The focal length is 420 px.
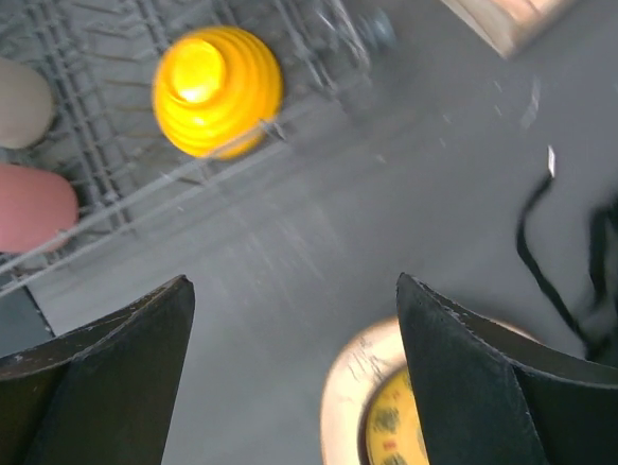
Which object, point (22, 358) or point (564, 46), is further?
point (564, 46)

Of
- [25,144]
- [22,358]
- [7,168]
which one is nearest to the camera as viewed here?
[22,358]

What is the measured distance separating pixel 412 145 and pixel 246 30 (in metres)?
0.196

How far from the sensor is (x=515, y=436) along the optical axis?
0.227ft

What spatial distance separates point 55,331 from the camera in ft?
1.413

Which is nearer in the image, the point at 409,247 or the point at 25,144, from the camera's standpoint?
the point at 409,247

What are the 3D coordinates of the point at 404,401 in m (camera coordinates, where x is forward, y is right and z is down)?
(0.338, 0.077, 0.137)

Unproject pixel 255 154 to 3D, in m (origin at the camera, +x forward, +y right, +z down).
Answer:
(0.393, -0.050, -0.074)

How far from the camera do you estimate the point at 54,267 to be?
1.385ft

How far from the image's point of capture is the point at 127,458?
0.092 metres

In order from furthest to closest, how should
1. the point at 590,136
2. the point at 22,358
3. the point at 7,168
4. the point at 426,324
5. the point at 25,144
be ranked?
the point at 25,144 → the point at 7,168 → the point at 590,136 → the point at 426,324 → the point at 22,358

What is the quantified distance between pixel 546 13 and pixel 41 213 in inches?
17.86

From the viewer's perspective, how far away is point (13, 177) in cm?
35.9

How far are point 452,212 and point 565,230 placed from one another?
0.299 ft

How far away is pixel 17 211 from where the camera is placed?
13.87 inches

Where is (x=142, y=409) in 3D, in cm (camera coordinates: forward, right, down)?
(10.1, -4.1, 4.3)

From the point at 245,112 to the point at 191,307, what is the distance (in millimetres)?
250

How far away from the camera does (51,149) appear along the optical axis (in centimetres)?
43.5

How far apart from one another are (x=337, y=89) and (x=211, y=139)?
0.123m

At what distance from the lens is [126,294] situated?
1.366 ft

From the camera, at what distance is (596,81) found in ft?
1.115

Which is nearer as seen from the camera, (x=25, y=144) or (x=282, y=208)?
(x=282, y=208)

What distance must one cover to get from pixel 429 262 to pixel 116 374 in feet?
1.021
